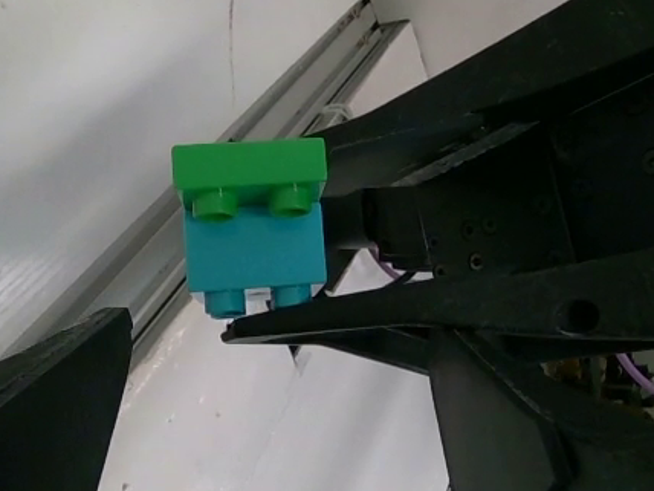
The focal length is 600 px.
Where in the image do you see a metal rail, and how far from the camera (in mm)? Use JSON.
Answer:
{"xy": [254, 117], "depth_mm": 483}

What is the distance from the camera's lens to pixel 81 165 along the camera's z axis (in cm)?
33.7

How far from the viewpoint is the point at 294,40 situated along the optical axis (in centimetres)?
51.4

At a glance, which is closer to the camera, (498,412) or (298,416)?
(498,412)

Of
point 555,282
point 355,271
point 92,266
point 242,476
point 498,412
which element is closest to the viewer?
point 498,412

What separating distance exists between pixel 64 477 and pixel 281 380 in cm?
38.7

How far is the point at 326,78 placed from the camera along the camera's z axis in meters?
0.588

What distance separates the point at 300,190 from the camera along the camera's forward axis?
0.420ft

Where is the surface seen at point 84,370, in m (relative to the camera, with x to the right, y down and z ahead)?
(-0.049, 0.025, 0.118)

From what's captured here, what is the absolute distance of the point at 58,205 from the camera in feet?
1.063

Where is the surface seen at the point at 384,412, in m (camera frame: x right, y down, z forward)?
(0.061, 0.180, 0.648)

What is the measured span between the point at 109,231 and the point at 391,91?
38.9 cm

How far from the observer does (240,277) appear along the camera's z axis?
0.442 feet

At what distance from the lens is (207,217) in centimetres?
12.8

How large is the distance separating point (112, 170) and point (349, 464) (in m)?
0.379

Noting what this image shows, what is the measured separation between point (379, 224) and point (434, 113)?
7.2cm

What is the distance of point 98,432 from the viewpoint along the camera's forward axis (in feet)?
0.413

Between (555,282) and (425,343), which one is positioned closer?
(555,282)
